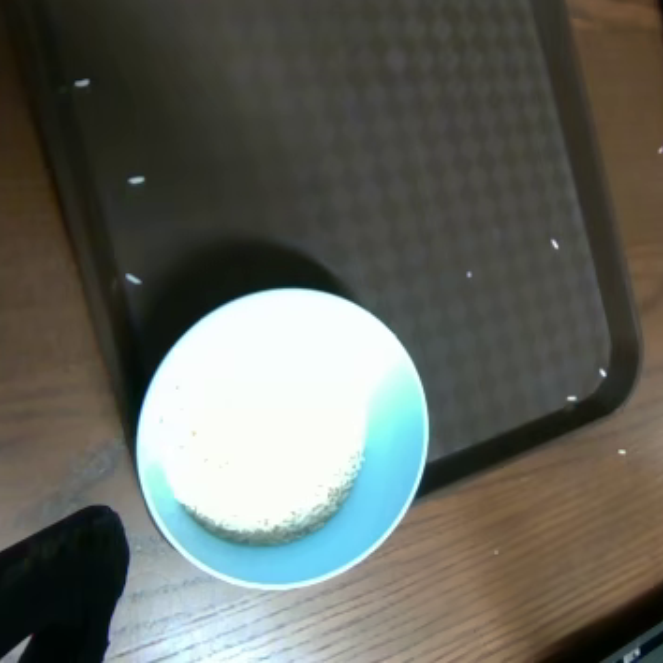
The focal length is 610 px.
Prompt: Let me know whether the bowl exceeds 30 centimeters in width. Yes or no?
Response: no

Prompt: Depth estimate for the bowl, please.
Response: around 27.5 centimeters

